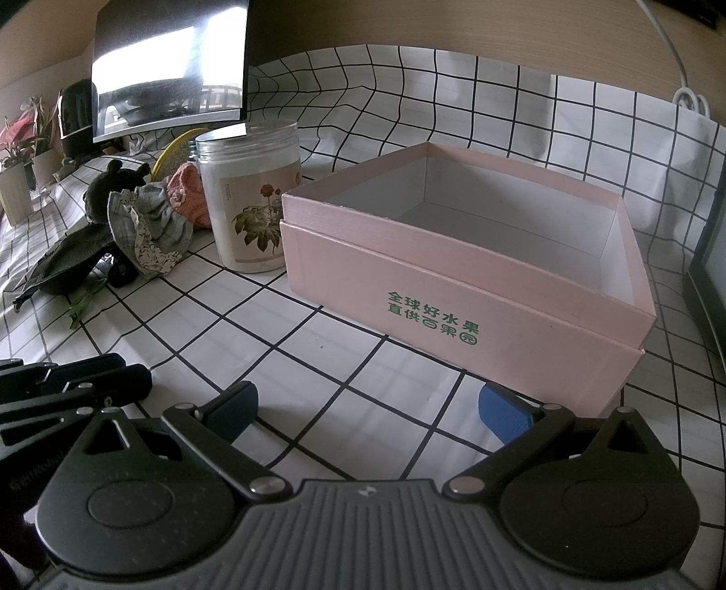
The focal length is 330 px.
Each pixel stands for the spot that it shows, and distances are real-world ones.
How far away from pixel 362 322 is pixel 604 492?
159mm

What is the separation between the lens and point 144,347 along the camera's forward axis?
0.588 feet

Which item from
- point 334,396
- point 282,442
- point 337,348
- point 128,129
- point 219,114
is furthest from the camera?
point 128,129

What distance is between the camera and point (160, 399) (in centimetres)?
15.1

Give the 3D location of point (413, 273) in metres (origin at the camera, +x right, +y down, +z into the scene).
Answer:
(0.022, -0.015, 0.155)

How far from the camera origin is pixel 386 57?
1.079ft

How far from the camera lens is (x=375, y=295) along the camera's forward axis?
17.6 centimetres

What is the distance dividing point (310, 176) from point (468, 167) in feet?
0.666

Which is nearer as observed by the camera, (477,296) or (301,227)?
(477,296)

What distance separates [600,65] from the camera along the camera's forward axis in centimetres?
22.2

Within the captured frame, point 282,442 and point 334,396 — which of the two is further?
point 334,396

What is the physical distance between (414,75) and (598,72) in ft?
0.706

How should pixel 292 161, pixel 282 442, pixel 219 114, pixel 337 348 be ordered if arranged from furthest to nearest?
pixel 219 114 → pixel 292 161 → pixel 337 348 → pixel 282 442

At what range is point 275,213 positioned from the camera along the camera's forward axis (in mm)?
219

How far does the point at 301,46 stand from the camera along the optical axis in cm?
40.4

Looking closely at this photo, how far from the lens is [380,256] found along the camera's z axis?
0.161 m

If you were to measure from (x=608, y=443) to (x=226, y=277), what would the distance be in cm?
24.7

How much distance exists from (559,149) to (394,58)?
21.7 centimetres

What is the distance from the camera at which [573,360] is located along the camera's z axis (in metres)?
0.127

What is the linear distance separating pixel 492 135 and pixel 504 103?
0.043m

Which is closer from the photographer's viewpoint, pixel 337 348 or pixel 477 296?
pixel 477 296

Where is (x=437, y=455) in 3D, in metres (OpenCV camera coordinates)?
(0.031, 0.064, 0.133)

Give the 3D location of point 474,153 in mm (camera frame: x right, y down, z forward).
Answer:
(102, -142, 282)
